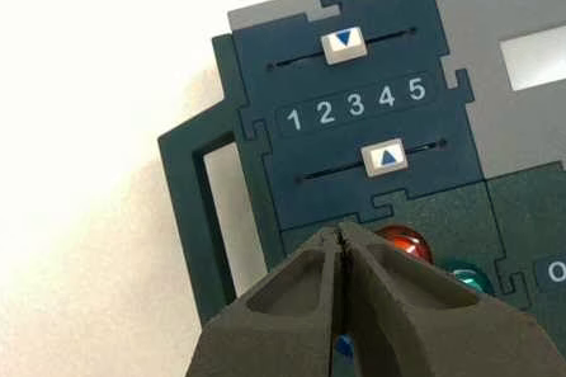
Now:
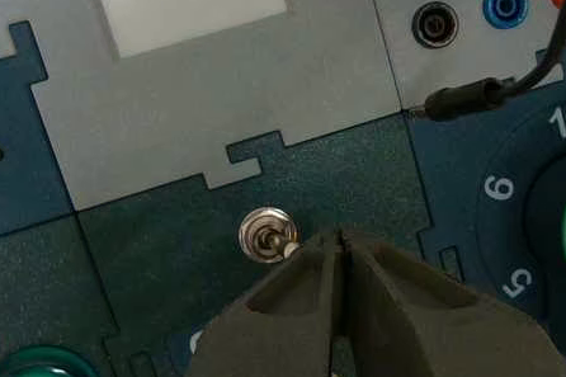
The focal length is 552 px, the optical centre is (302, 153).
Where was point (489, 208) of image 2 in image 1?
out of view
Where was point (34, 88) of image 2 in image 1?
[467, 105]
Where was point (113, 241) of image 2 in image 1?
[505, 199]
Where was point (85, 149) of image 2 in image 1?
[493, 142]
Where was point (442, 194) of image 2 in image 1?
out of view
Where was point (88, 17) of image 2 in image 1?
[498, 67]
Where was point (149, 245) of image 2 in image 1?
[526, 203]
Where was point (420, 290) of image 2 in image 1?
on the gripper
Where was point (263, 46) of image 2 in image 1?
out of view
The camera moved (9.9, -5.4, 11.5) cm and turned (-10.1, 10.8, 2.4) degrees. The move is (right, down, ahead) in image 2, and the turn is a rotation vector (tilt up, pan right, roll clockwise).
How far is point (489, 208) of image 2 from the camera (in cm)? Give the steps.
Same point in image 1: out of view, so can't triangulate
Depth by eye ≈ 17.4 cm
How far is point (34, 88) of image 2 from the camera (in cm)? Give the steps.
Same point in image 1: (467, 105)
Lens distortion: small
Corrected for the turn = (467, 105) rotated by (10.1, -10.8, -2.4) degrees = (358, 3)
Shift in x = 358 - 34 = 324 px
Pixels from centre = 358 - 302 = 56 px
Depth = (focal length · move right - pixels from centre · move ahead) / shift = (552 · 9.9 - 56 · 11.5) / 324 = (5464.8 - 644) / 324 = 4820.8 / 324 = 14.9 cm
